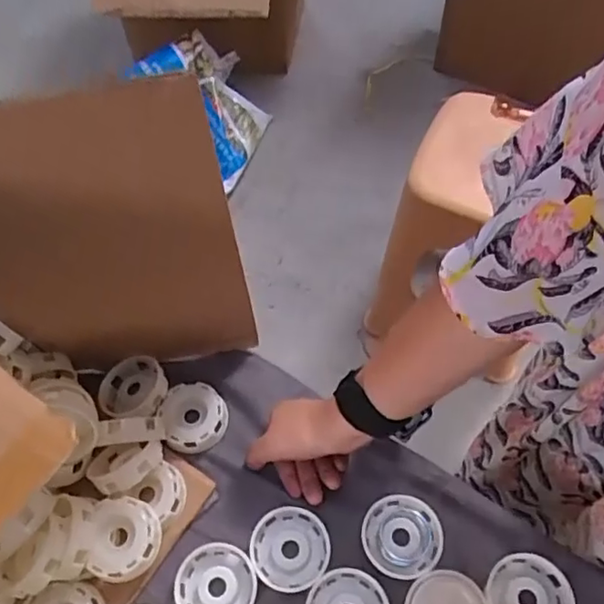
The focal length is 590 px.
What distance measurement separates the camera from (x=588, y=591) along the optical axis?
1.446 feet

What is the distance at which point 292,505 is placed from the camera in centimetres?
47.8

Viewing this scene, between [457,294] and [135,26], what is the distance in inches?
39.39

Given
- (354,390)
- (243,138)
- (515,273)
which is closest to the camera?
(515,273)

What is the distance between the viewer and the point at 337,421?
440 millimetres

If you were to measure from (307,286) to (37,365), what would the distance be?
0.83 metres

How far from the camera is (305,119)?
128.8cm

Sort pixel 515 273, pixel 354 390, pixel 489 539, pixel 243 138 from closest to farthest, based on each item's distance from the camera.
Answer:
pixel 515 273 < pixel 354 390 < pixel 489 539 < pixel 243 138

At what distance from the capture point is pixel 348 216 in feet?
4.22

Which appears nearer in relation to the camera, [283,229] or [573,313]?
[573,313]

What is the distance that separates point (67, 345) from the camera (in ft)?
1.57

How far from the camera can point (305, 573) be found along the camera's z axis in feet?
1.50

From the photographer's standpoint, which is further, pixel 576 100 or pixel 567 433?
pixel 567 433

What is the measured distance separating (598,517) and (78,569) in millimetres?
400

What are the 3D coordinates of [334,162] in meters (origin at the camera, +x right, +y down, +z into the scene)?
(0.070, -0.306, 1.320)

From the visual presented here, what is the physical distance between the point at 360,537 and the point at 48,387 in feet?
0.88

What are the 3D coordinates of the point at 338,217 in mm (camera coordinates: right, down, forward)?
(79, -181, 1286)

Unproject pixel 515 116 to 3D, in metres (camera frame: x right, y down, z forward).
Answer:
(0.331, -0.287, 0.935)

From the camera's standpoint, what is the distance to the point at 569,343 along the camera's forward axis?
0.35 meters

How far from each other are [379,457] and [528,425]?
0.15m

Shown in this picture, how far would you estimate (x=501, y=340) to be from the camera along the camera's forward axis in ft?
1.17

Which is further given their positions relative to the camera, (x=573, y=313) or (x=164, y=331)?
(x=164, y=331)

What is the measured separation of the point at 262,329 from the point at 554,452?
0.76 metres
